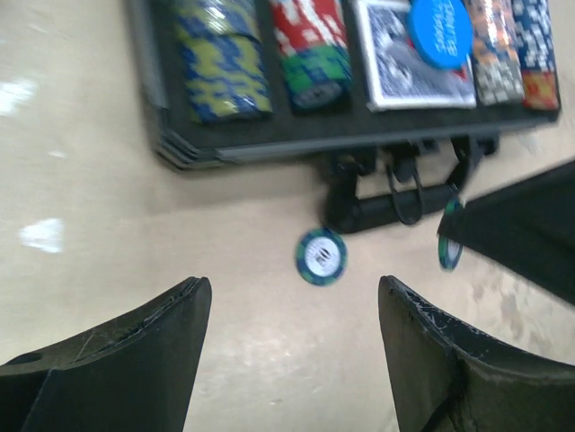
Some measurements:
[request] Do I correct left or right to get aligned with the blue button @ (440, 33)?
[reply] Right.
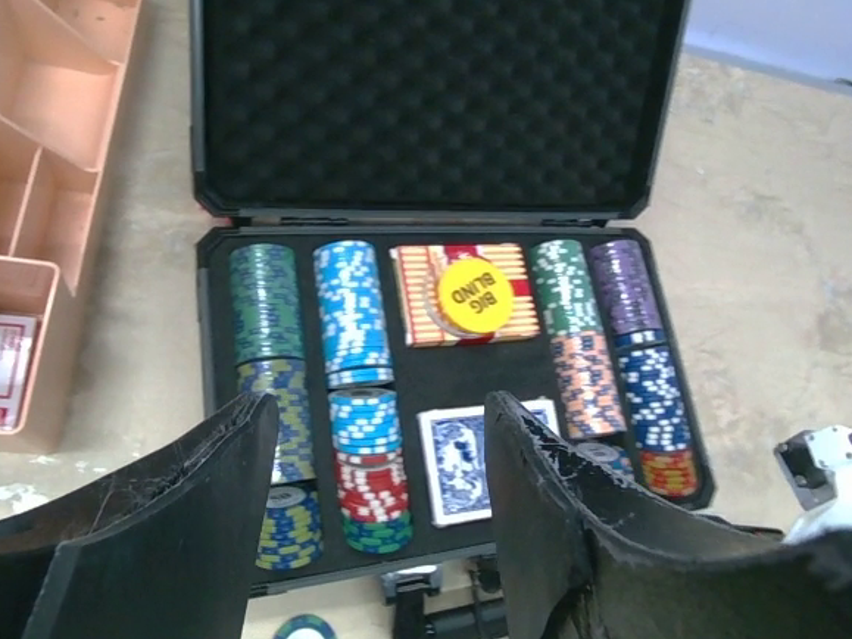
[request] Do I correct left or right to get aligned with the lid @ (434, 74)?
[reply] Right.
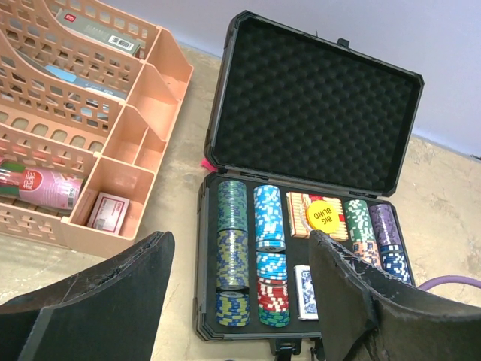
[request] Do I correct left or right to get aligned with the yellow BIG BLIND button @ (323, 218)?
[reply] Right.
